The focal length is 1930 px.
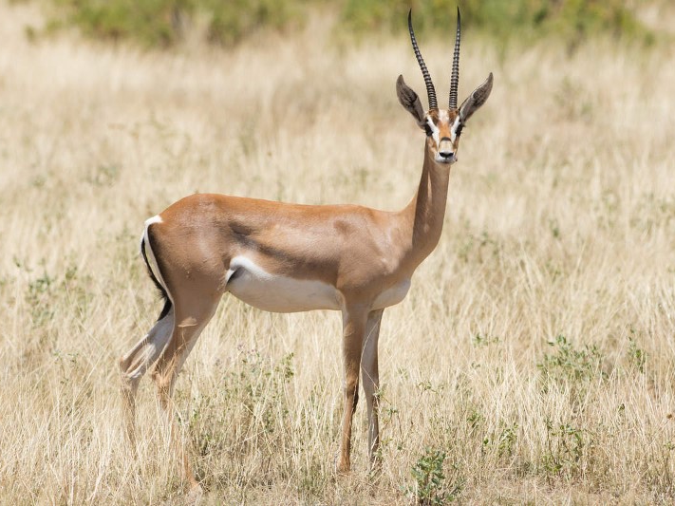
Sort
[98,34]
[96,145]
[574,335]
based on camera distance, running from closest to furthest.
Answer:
[574,335]
[96,145]
[98,34]

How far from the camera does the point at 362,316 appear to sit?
9.36 metres

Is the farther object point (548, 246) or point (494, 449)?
point (548, 246)

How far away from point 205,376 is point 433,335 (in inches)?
75.1

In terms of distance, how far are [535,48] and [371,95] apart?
4.12 meters

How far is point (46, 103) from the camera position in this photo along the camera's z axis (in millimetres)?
24480

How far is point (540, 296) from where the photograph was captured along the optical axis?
13.4m

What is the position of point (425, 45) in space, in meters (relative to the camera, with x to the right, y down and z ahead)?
(1.37, -3.23, 29.94)

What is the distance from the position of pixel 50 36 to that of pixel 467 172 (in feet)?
48.0

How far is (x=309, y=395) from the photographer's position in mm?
10220

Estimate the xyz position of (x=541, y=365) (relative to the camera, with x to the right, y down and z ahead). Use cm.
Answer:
(115, 63, 1089)

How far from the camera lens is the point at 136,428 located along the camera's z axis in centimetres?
941

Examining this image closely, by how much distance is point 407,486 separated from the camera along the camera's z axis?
29.3 feet

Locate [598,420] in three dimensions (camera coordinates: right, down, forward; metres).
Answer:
(1.35, 0.86, 9.94)

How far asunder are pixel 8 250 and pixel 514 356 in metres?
4.46

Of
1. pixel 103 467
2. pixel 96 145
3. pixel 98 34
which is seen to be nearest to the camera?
pixel 103 467

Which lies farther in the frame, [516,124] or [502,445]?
[516,124]

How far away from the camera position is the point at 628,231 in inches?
605

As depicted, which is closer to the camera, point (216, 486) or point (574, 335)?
point (216, 486)

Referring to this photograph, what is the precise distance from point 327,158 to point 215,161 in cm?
121

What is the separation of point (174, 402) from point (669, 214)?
7.41 meters

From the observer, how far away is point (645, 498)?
900 cm

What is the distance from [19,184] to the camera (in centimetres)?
1832
